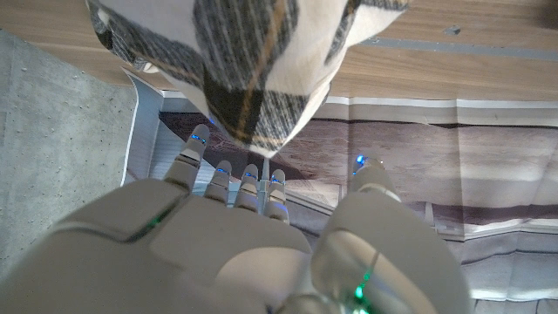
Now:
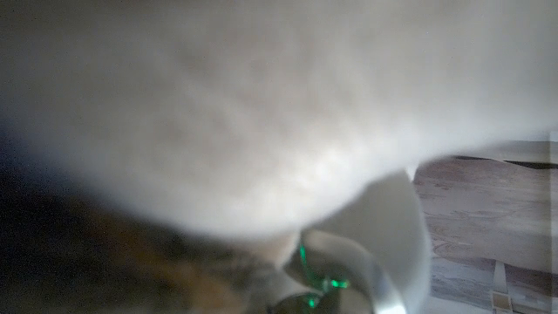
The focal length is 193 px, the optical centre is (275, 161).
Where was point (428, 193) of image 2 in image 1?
[375, 153]
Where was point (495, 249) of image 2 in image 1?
[425, 192]
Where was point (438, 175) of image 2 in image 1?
[382, 138]
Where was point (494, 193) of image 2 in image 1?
[422, 149]
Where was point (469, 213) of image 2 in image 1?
[406, 166]
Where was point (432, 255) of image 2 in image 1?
hidden
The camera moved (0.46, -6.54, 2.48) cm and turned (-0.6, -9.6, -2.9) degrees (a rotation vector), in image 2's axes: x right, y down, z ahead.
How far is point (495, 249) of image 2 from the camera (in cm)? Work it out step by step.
In image 1: (425, 192)
Lens distortion: small, but non-square pixels can throw off triangulation
Estimated depth ~ 34.3 cm
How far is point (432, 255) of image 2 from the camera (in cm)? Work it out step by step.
In image 1: hidden, so can't triangulate
Estimated depth ~ 36.3 cm
